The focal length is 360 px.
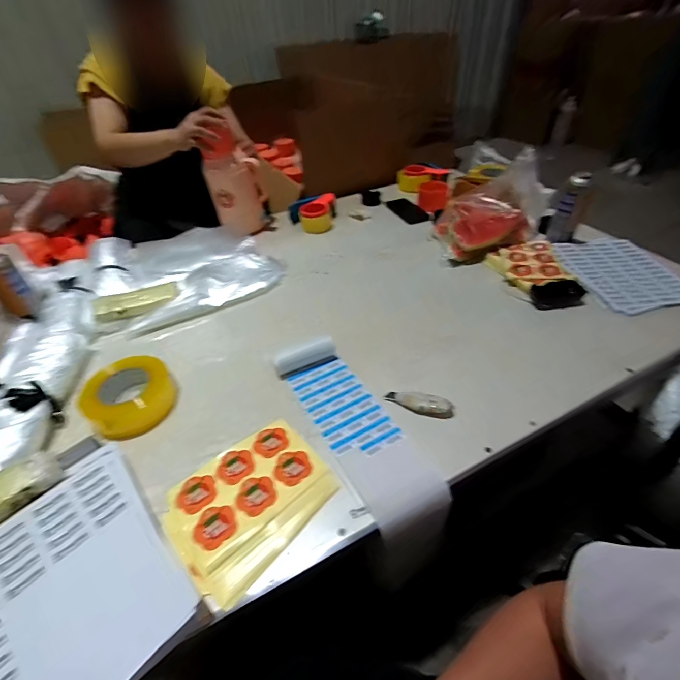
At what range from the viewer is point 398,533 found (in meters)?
0.46

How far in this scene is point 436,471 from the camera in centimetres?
51.2

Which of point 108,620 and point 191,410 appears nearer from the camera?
point 108,620

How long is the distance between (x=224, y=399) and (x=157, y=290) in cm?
34.1

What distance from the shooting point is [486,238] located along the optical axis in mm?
900

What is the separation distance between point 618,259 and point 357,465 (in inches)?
31.89

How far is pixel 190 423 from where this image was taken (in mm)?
589

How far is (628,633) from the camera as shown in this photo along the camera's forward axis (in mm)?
227

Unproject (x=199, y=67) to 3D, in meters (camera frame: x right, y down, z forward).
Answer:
(-0.435, -0.842, 1.115)

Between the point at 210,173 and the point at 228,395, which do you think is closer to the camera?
the point at 228,395

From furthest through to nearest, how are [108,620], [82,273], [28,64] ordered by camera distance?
1. [28,64]
2. [82,273]
3. [108,620]

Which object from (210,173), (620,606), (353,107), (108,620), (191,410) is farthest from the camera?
(353,107)

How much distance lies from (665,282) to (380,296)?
2.042 feet

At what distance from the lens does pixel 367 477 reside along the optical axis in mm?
508

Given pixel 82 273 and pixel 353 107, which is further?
pixel 353 107

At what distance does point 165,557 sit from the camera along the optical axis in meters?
0.43

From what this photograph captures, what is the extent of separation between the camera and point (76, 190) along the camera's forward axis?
146.2 centimetres

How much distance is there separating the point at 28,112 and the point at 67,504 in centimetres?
242.1

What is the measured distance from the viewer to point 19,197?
4.885ft

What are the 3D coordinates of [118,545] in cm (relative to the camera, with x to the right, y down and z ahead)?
(-26.5, 24.5, 43.1)

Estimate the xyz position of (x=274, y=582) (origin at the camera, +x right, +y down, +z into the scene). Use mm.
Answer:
(-78, 288, 428)

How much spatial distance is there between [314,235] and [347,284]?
264 millimetres

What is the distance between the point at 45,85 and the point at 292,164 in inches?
59.68
